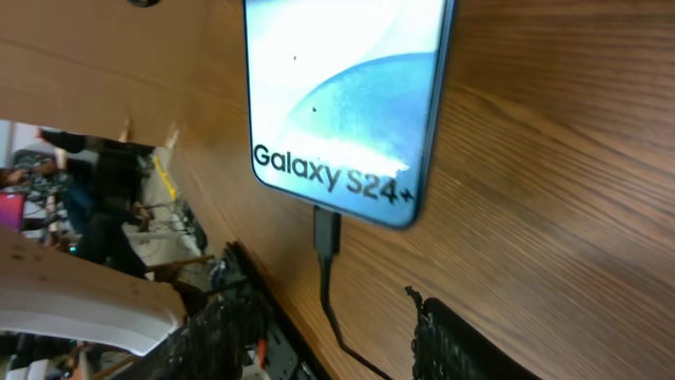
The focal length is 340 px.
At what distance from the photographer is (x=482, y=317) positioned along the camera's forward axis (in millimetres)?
300

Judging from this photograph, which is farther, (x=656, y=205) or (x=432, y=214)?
(x=432, y=214)

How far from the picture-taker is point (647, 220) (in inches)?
9.03

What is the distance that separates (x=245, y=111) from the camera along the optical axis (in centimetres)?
62.2

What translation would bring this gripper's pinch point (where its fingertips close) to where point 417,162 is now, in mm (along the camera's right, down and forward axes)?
(25, -43, 9)

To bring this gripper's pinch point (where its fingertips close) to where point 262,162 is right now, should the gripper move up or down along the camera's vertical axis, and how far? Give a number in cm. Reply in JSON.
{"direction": "up", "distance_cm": 4.6}

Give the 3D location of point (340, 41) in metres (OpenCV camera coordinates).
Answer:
(0.002, -0.046, 0.107)

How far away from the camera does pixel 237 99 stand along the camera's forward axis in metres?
0.65

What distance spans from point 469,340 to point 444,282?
0.28 m

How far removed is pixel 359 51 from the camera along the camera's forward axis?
104 mm

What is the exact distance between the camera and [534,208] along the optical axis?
278 millimetres

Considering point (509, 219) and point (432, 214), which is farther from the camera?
point (432, 214)

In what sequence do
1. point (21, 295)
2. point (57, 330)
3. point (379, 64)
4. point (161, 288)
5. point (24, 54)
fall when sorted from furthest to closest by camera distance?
point (24, 54) → point (161, 288) → point (57, 330) → point (21, 295) → point (379, 64)

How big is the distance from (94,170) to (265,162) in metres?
3.82

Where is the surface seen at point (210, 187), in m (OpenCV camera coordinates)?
(-0.253, -0.002, 0.697)

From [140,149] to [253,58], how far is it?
3.81m

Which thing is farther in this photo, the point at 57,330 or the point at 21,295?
the point at 57,330

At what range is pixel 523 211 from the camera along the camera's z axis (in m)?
0.28

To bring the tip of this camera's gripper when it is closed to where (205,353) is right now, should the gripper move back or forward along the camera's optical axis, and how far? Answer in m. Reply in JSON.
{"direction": "back", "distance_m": 0.029}

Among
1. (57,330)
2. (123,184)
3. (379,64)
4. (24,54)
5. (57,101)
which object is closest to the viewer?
(379,64)

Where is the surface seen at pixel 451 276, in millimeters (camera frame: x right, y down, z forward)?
(111, 83, 322)

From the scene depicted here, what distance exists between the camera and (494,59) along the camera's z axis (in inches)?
12.25

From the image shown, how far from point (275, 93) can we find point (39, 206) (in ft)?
12.11

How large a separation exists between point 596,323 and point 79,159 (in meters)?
4.11

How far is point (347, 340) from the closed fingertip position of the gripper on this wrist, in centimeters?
34.4

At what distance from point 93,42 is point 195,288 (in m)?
0.58

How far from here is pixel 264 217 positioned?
1.806 ft
